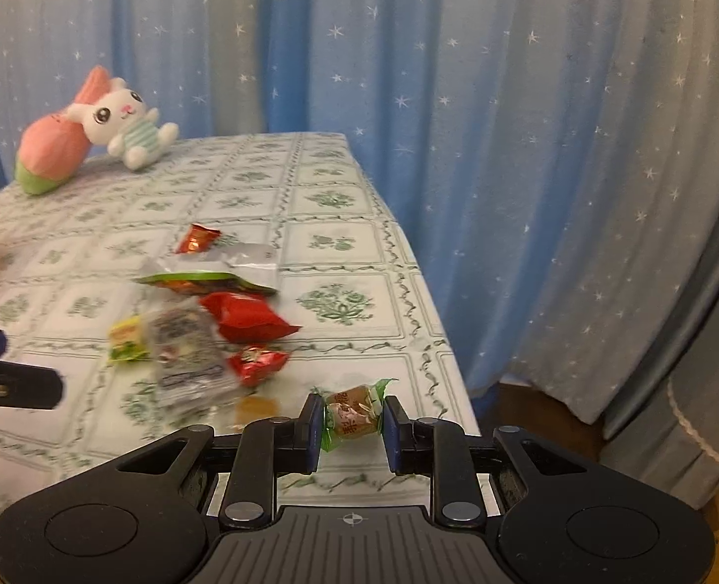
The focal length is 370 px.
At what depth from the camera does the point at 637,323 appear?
2.652 ft

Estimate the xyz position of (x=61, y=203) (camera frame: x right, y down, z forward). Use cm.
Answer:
(-44.0, -14.1, 40.8)

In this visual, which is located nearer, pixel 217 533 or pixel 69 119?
pixel 217 533

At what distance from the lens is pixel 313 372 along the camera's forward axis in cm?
20.8

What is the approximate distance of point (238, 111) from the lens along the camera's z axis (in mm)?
660

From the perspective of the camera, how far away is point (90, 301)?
245 mm

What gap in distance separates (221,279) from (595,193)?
2.843 feet

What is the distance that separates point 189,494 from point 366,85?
76.4 centimetres

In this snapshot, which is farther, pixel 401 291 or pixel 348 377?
pixel 401 291

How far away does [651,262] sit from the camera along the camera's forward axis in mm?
732

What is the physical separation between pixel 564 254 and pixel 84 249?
3.252 feet

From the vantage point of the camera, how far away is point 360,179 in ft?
1.50

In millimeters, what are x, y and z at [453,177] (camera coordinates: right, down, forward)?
(203, -249, 757)

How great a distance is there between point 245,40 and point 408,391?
69.7 cm

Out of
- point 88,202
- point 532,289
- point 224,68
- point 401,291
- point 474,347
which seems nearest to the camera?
point 401,291

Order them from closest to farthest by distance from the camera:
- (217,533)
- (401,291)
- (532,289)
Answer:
1. (217,533)
2. (401,291)
3. (532,289)

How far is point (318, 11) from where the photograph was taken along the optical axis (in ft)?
1.94

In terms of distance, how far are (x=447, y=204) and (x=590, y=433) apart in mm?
918

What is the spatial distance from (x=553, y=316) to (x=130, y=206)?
105.6 cm

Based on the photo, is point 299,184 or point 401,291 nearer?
point 401,291

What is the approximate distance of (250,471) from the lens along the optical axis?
0.219ft

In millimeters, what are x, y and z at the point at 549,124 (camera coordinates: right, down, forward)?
(364, -327, 596)

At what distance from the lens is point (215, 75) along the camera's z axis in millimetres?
636
